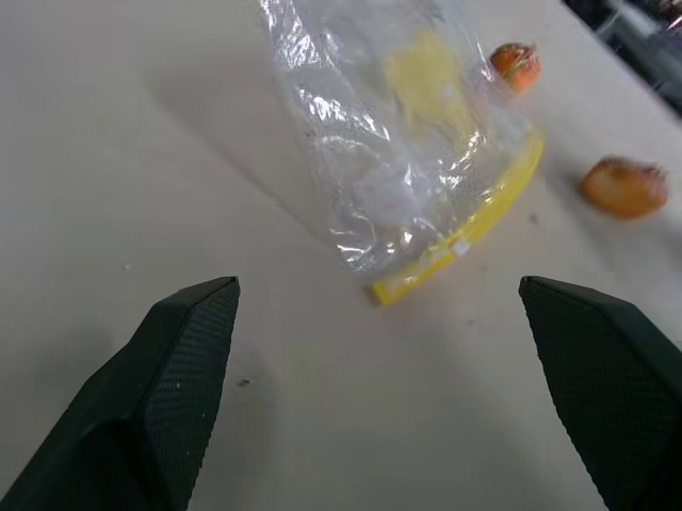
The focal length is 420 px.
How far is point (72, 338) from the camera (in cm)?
11.5
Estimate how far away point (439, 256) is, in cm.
18.7
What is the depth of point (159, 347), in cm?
6.6
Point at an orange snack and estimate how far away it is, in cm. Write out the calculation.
Pixel: (629, 188)
Opposite edges: (583, 180), (666, 197)
Size in pixels = √((666 − 583)² + (197 − 180)²) = 85 px
Real size ≈ 6.4 cm
Depth = focal length × real size ÷ size in pixels = 420 × 6.4 ÷ 85 = 31.6 cm
